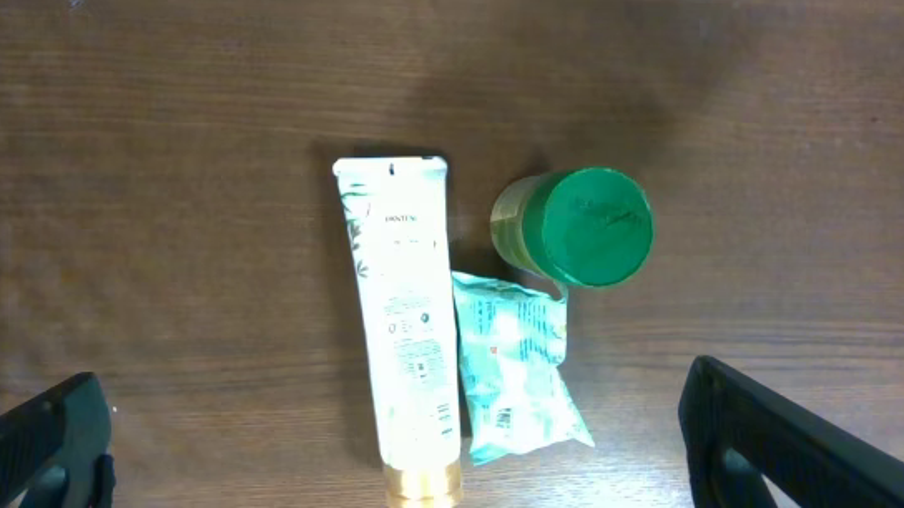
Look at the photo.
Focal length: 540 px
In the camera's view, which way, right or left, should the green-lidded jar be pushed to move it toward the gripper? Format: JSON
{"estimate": "left"}

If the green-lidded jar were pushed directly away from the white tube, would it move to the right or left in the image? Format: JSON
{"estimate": "right"}

